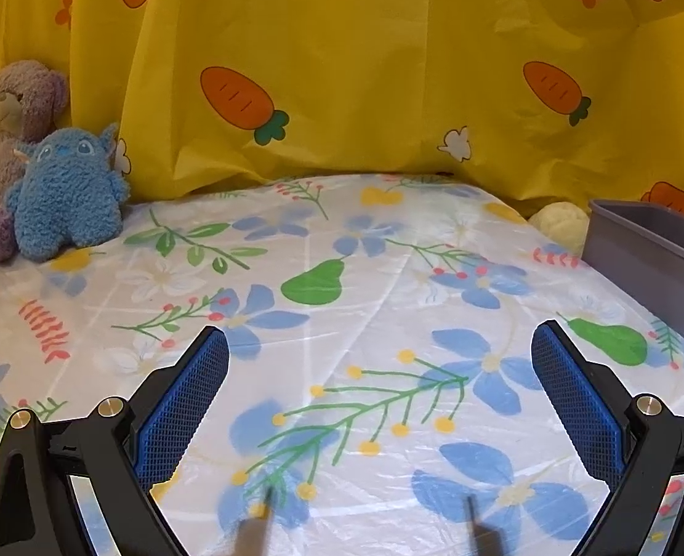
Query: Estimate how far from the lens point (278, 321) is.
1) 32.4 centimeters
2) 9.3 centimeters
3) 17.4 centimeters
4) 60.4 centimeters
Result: 1) 32.4 centimeters
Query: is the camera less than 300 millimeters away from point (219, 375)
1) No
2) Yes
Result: 2) Yes
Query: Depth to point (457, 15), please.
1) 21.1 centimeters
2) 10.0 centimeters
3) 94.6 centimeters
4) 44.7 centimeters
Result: 4) 44.7 centimeters
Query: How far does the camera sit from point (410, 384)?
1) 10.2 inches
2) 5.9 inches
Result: 1) 10.2 inches
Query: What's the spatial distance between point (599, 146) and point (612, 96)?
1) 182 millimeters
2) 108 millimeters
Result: 2) 108 millimeters
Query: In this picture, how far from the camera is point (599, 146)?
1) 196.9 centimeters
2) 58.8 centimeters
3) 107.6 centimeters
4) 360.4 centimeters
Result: 2) 58.8 centimeters
